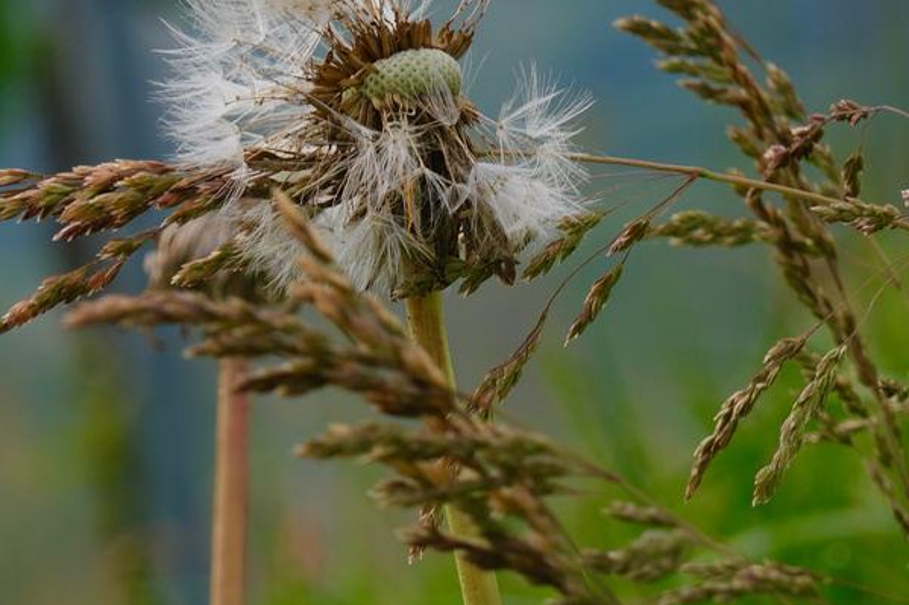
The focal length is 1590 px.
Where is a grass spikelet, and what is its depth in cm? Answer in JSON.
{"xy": [800, 423], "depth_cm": 14.7}
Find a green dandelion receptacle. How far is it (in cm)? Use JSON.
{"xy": [413, 75], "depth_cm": 14.2}
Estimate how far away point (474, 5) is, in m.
0.155
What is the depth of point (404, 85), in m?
0.143
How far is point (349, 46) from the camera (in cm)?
14.9
